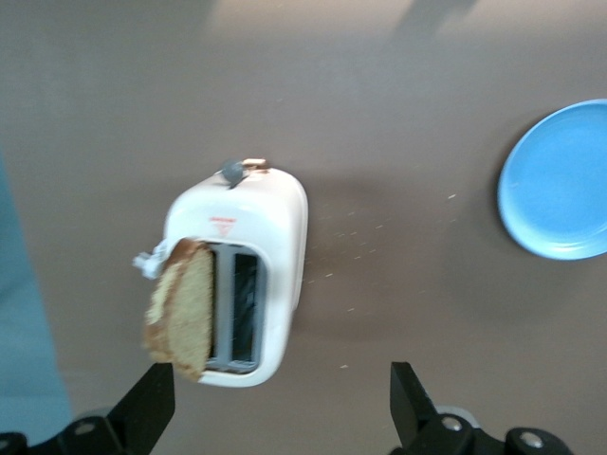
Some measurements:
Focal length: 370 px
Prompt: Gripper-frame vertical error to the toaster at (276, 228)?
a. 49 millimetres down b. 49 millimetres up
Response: b

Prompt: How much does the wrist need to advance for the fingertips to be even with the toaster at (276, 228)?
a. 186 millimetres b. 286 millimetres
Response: a

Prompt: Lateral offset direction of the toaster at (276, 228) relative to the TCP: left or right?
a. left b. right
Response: a

